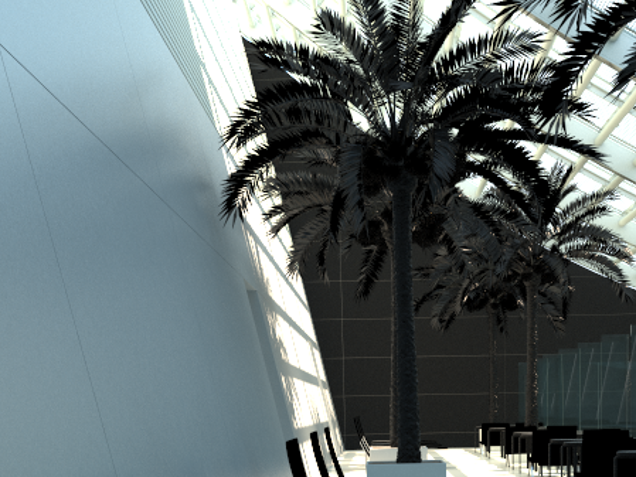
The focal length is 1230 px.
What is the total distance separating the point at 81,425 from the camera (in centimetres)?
608

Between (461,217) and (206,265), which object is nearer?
(206,265)

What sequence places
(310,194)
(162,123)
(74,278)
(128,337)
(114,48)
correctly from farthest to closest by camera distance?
(310,194)
(162,123)
(114,48)
(128,337)
(74,278)

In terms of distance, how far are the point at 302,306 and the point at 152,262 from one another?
84.9 feet

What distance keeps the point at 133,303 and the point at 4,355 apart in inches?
132

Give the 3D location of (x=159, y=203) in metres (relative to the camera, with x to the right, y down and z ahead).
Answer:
(-1.37, -0.28, 11.26)

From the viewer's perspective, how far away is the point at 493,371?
121 feet

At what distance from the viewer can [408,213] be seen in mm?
16112

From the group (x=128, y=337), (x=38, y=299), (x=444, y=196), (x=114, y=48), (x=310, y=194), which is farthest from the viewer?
(x=310, y=194)

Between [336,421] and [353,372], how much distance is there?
75.3 inches

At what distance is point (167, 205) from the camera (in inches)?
464

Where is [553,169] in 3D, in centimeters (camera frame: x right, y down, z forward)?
(543, -157, 2954)

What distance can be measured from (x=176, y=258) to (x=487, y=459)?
68.3 feet

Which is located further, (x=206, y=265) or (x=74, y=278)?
(x=206, y=265)

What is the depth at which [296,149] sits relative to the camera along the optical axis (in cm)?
1677

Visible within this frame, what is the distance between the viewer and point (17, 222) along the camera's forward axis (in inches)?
239

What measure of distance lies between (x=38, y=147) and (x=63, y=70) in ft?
5.00

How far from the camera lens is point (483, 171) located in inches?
663

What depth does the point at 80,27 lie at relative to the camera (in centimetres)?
963

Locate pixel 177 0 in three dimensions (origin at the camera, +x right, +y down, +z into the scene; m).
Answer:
(-1.99, -3.30, 19.51)

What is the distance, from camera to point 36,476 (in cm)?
506

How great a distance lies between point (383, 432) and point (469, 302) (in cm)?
576
